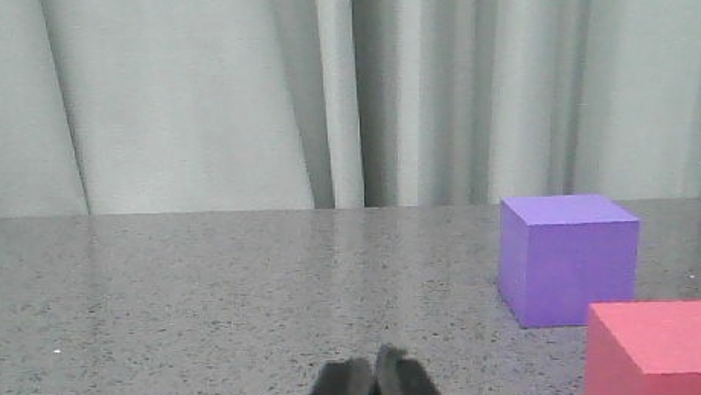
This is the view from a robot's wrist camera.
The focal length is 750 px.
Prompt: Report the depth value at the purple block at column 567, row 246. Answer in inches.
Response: ~15.7 inches

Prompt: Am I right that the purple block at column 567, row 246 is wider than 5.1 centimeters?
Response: Yes

